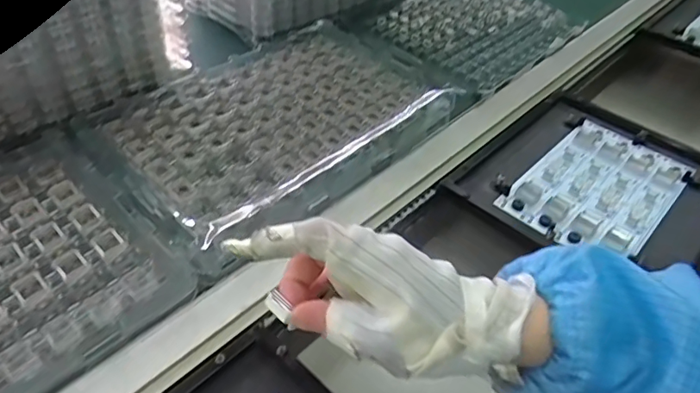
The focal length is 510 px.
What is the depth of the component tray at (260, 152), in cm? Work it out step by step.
Edges: (189, 257), (465, 90)
Actual size ~ 33.9 cm
Apparent size = sqrt((465 - 189)**2 + (257 - 90)**2) = 323 px
Distance from the camera = focal length * actual size / apparent size = 510 * 33.9 / 323 = 53.5 cm
